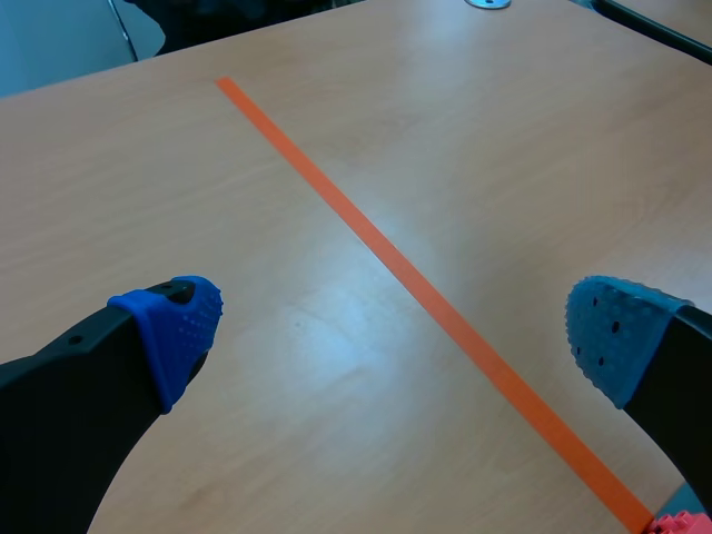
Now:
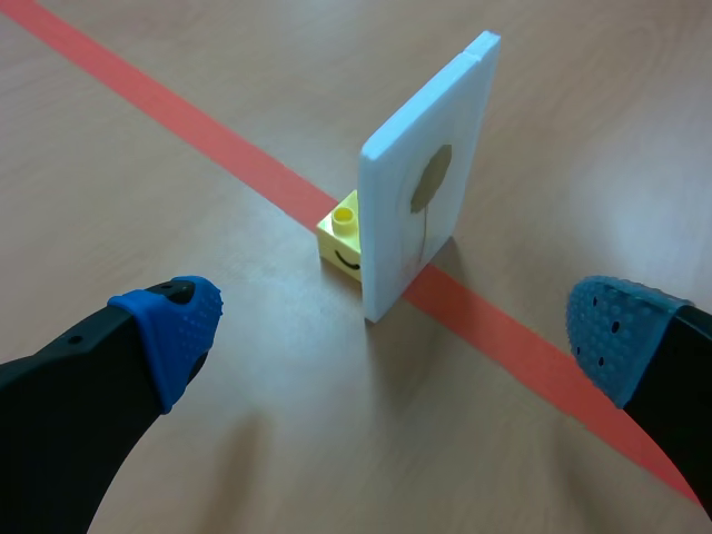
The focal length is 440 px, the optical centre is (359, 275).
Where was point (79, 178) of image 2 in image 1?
[296, 235]
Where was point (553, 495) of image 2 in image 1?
[490, 430]
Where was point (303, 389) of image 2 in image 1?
[388, 358]
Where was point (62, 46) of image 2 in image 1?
[292, 159]
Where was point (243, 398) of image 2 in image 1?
[361, 355]
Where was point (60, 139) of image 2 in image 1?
[288, 212]
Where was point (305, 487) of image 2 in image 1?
[381, 397]
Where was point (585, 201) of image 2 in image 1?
[552, 302]
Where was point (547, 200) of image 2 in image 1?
[531, 297]
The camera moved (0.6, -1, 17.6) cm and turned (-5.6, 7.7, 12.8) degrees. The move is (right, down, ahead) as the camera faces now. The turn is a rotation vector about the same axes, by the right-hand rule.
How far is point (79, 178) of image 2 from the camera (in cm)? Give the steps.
In image 1: (296, 235)
Lens distortion: small
Corrected for the turn = (296, 235) rotated by (5.6, -7.7, -12.8) degrees = (221, 212)
Disparity in x = 221 − 79 = 142 px
Pixels from centre = 221 − 359 = -138 px
Depth = (focal length × move right − pixels from centre × move ahead) ÷ disparity = (440 × 0.6 − (-138) × 17.6) ÷ 142 = (264 − (-2428.8)) ÷ 142 = 2692.8 ÷ 142 = 19.0 cm
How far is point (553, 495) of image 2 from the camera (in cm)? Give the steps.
In image 1: (490, 430)
Lens distortion: small
Corrected for the turn = (490, 430) rotated by (5.6, -7.7, -12.8) degrees = (450, 355)
Disparity in y = 355 − 495 = -140 px
Pixels from centre = 355 − 275 = 80 px
Depth = (focal length × move down − pixels from centre × move ahead) ÷ disparity = (440 × (-1) − 80 × 17.6) ÷ (-140) = (-440 − 1408) ÷ (-140) = -1848 ÷ (-140) = 13.2 cm
